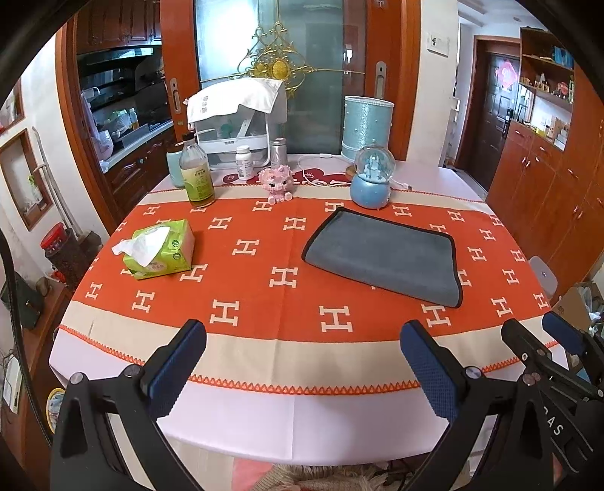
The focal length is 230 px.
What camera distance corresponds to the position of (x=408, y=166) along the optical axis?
0.755 metres

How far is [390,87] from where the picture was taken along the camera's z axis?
2.026 ft

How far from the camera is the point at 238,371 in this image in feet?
0.922

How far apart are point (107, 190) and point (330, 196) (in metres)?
1.305

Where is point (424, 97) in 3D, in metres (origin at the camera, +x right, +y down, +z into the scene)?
(0.453, -0.576, 0.610)

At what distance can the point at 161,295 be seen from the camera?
368mm

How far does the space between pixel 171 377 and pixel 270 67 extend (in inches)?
34.86

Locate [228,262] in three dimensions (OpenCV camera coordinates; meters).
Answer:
(-0.135, 0.013, 0.424)

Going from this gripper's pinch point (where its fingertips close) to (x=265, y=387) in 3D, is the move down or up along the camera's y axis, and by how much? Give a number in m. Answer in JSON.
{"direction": "down", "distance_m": 0.137}

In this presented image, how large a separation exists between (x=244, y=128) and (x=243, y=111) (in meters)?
0.057

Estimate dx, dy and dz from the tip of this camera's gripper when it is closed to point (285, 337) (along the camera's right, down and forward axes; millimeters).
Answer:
(-21, 82, 189)

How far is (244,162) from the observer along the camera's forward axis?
0.622m

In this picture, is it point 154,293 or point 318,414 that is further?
point 154,293

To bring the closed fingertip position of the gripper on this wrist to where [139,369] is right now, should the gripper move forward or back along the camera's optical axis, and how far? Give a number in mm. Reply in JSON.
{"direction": "back", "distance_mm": 65}

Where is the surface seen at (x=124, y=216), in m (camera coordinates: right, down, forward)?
(-1.177, -0.263, 1.216)

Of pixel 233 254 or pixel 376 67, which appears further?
pixel 376 67

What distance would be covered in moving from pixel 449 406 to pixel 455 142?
3.582 meters

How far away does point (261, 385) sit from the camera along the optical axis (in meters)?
0.268

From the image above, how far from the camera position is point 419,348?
8.9cm

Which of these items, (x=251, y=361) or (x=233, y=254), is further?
(x=233, y=254)

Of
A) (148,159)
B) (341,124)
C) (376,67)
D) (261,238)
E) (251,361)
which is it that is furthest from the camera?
(148,159)

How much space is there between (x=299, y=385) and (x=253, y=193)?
0.490 meters

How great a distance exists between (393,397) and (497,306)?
0.291 meters

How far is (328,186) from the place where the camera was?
623 millimetres

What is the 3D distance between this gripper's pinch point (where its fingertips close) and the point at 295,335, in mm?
207

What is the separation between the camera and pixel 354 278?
383mm

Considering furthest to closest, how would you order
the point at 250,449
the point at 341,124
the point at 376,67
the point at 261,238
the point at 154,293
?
the point at 341,124
the point at 376,67
the point at 261,238
the point at 154,293
the point at 250,449
